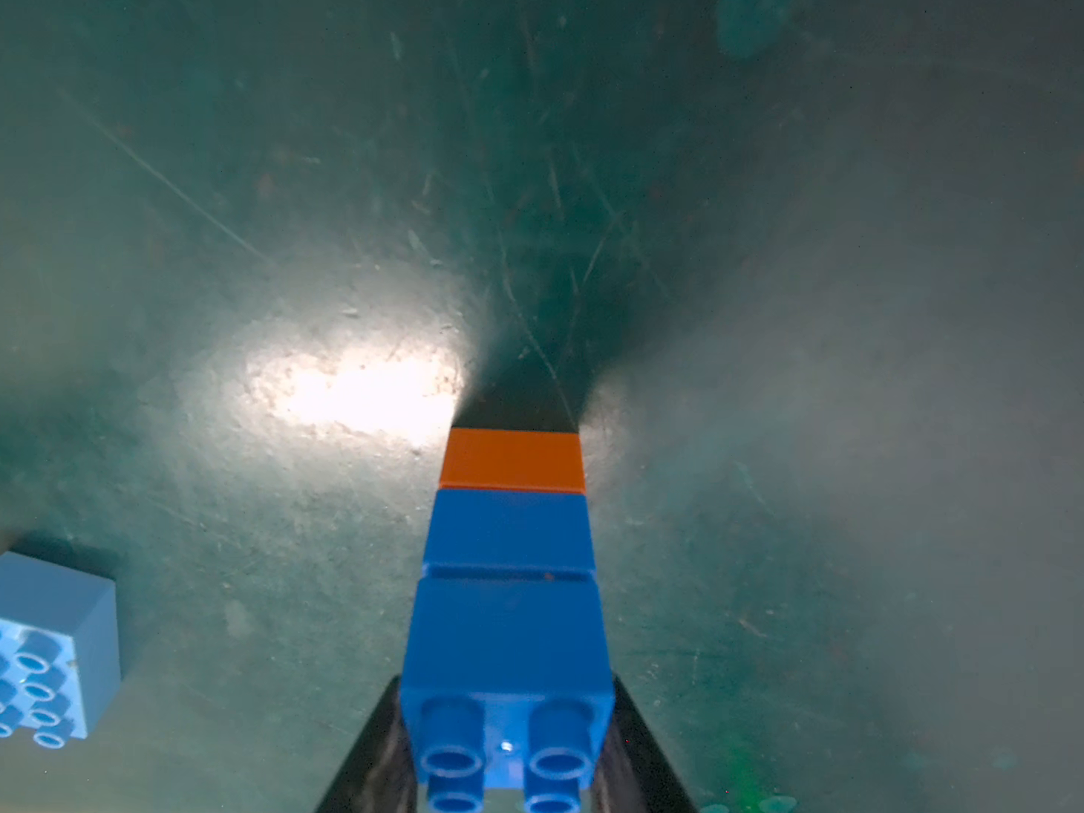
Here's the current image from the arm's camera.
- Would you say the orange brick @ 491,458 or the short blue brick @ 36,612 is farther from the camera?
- the short blue brick
